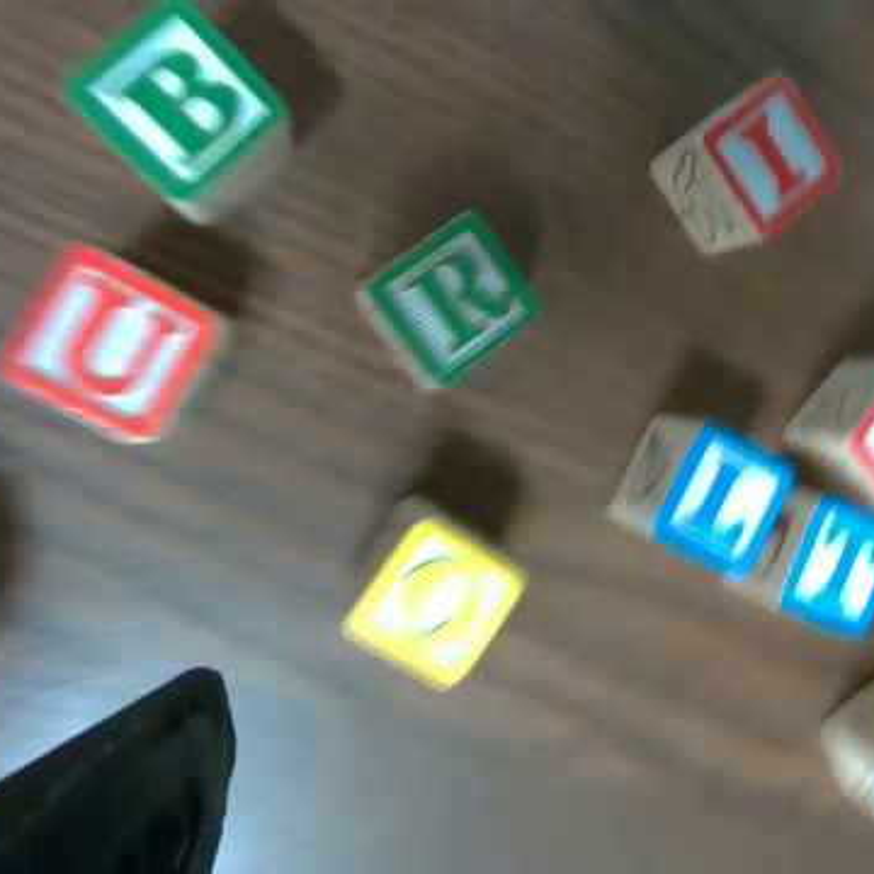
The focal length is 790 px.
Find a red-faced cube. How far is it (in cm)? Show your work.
Location: (108, 353)
Edges: (73, 417), (152, 277)
Apparent size = sqrt((152 - 73)^2 + (417 - 277)^2) = 161 px
Actual size: about 3.1 cm
Distance from the camera = focal length * actual size / apparent size = 790 * 3.1 / 161 = 15.2 cm
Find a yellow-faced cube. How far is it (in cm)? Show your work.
Location: (433, 608)
Edges: (396, 662), (477, 541)
Apparent size = sqrt((477 - 396)^2 + (662 - 541)^2) = 146 px
Actual size: about 3.2 cm
Distance from the camera = focal length * actual size / apparent size = 790 * 3.2 / 146 = 17.3 cm
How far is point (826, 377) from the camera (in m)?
0.234
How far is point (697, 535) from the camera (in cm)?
19.2
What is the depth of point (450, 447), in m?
0.204
